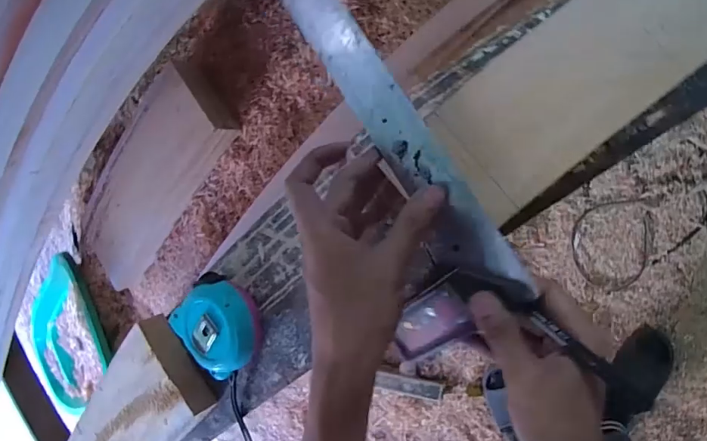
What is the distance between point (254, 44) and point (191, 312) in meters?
0.57

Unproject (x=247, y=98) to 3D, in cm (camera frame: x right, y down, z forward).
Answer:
(-19.7, -21.8, 80.2)

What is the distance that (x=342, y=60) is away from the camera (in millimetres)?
309

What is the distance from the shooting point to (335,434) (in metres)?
0.24

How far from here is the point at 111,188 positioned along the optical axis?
0.91 m

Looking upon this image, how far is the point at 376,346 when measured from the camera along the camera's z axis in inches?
10.06

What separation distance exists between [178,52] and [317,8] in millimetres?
846

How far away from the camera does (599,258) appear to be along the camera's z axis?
78.8 cm

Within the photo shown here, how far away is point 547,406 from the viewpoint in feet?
0.74

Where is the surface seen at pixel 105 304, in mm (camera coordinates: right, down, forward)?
(-671, 184, 1098)

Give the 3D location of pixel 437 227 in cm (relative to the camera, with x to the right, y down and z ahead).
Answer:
(5.1, 0.4, 28.5)

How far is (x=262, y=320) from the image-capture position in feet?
1.32

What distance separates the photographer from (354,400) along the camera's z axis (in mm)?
254

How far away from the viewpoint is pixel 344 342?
0.25 m
